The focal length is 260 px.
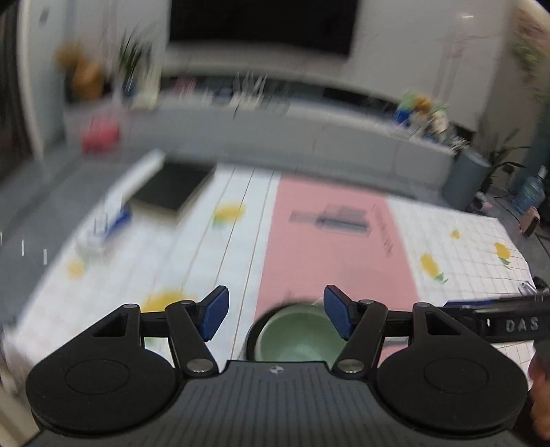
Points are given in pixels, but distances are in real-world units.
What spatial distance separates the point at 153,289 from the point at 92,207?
106.8 centimetres

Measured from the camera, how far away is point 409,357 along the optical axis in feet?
0.188

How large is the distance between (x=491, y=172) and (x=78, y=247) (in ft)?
7.931

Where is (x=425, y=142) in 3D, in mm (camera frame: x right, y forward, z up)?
(1016, 1460, 593)

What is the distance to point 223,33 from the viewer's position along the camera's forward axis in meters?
1.247

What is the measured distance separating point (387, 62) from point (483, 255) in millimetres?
1456

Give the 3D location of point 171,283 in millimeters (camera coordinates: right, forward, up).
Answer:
(-166, 379, -86)

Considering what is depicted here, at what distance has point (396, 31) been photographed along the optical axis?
116.3 cm

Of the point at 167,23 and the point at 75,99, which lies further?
the point at 75,99

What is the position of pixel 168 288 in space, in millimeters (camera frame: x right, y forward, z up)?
(-170, 373, -92)

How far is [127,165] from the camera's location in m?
1.395

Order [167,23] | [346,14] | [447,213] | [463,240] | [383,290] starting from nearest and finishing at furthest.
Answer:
1. [383,290]
2. [463,240]
3. [447,213]
4. [346,14]
5. [167,23]

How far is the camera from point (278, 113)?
1.448 metres

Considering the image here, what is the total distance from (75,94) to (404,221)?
92.44 inches

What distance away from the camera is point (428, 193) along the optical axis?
1557 mm

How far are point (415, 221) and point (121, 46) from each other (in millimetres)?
2096

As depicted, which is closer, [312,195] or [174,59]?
[312,195]

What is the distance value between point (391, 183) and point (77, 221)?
187.0 centimetres

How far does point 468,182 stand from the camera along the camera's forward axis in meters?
1.325

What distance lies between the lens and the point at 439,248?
1.695ft

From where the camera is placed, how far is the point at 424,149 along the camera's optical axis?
1462 millimetres

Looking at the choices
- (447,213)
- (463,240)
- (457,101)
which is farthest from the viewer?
(457,101)

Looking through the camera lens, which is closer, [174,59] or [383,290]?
[383,290]
